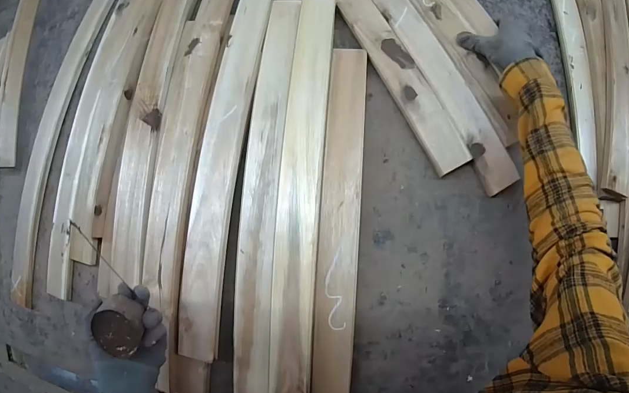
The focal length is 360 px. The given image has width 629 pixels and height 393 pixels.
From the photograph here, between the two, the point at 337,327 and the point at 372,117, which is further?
the point at 372,117

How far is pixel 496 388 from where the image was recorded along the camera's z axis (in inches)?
11.40

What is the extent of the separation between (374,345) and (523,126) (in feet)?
1.064

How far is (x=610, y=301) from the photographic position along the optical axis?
216 mm

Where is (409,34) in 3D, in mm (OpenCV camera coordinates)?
(132, -230, 467)

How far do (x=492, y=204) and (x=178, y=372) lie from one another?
477 millimetres

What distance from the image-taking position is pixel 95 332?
0.992 ft

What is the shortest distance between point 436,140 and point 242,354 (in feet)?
1.216

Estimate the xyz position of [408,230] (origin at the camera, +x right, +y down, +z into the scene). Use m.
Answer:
(0.120, 0.044, 0.454)

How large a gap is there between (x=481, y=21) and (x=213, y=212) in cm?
46.5

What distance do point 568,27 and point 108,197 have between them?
77.8cm

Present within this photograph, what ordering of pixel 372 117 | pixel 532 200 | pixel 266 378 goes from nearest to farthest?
pixel 532 200
pixel 266 378
pixel 372 117

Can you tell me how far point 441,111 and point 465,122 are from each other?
0.118ft

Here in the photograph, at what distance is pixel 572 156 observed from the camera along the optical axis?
319 mm

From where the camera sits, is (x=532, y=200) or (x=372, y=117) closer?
(x=532, y=200)

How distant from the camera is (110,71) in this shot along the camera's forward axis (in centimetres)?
50.4

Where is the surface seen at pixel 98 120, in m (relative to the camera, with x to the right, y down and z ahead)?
(-0.348, -0.114, 0.495)

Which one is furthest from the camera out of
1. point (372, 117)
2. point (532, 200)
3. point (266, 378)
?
point (372, 117)

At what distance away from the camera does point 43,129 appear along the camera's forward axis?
49.7cm

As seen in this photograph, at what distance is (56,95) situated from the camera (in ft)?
1.662

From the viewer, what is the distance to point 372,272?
45.0cm

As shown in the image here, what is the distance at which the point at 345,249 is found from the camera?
43.6 cm
